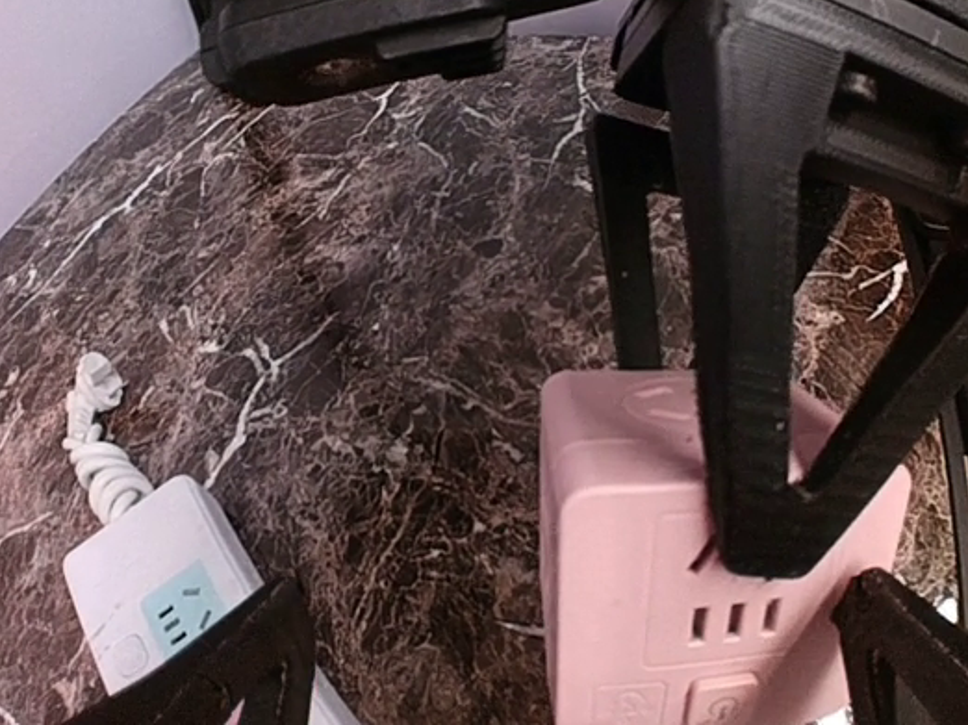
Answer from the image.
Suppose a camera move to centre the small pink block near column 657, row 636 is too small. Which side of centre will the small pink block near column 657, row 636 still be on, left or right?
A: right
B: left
A: right
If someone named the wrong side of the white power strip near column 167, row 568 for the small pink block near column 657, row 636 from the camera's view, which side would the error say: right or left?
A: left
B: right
A: left
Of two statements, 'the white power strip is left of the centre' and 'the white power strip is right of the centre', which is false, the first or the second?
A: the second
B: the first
A: the second
